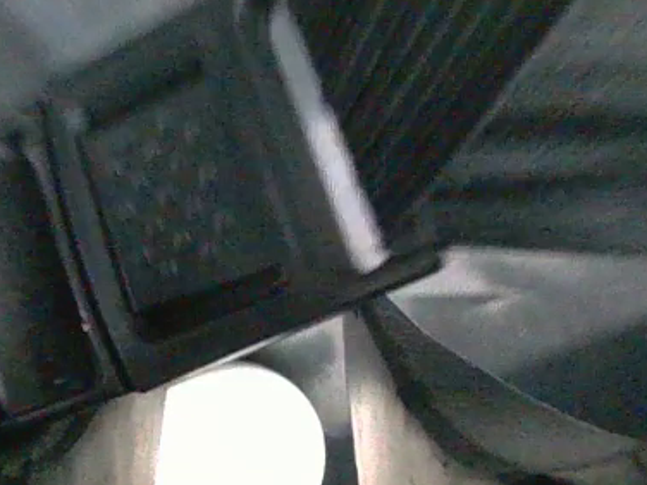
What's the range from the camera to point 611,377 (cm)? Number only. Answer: 20.9
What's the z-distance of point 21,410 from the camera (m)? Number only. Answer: 0.079
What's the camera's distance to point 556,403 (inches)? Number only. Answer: 8.3
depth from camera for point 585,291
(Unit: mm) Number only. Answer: 192
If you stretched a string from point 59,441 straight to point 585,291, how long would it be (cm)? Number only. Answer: 15.3
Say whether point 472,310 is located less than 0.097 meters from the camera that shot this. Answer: no
